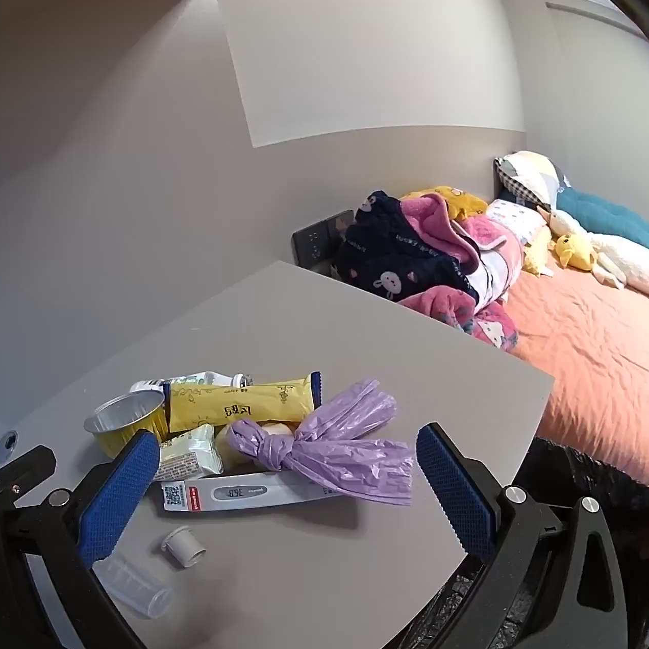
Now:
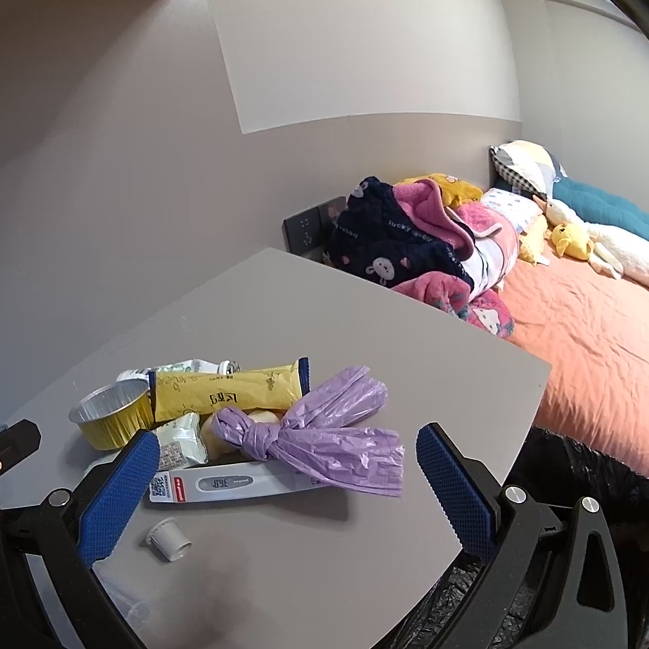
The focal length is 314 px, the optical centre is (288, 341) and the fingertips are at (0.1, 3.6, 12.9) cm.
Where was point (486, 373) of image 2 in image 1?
[490, 386]
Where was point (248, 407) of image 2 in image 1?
[262, 419]
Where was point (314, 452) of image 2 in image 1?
[326, 463]
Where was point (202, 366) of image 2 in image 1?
[215, 379]
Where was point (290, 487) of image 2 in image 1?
[302, 496]
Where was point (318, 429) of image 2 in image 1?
[331, 441]
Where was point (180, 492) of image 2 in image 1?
[195, 501]
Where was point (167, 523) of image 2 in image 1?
[182, 530]
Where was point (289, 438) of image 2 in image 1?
[303, 449]
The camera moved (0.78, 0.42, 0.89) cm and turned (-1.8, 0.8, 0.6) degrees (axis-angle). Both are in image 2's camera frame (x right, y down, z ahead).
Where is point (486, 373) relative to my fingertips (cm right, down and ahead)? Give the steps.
Match in image 1: (490, 386)
Lens distortion: too large to triangulate
Estimated depth: about 26.7 cm
Right of the camera: about 19.8 cm
Down from the camera: about 3.2 cm
Offset = (right, down, depth) - fingertips = (19.8, 3.2, 26.7) - (0.1, 3.6, 12.9) = (19.7, -0.4, 13.8) cm
Between the fingers? no
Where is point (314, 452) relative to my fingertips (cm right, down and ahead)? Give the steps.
Match in image 1: (326, 463)
Lens distortion: small
Without the rotation = (326, 463) rotated by (1.8, -0.8, -0.6) degrees = (322, 451)
Shift in x = 322 - 314 = 8 px, too small to triangulate
Estimated depth: about 20.4 cm
Right of the camera: about 1.8 cm
Down from the camera: about 7.5 cm
Offset = (right, down, depth) - fingertips = (1.8, 7.5, 20.4) - (0.1, 3.6, 12.9) = (1.7, 3.9, 7.5) cm
Between the fingers? no
